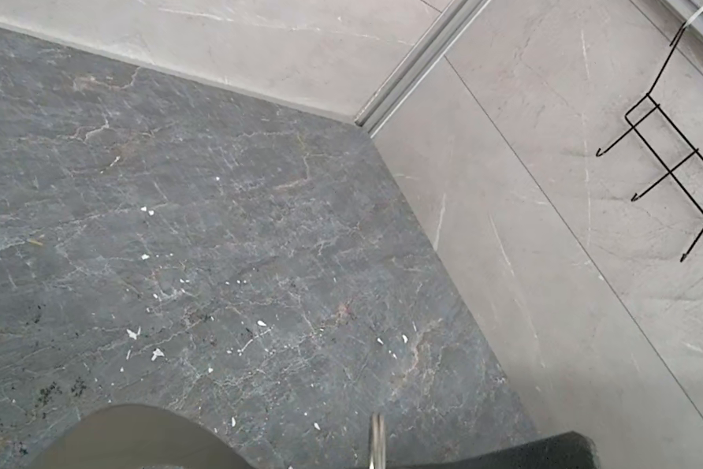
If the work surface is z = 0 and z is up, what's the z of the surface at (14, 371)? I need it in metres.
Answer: 0.000 m
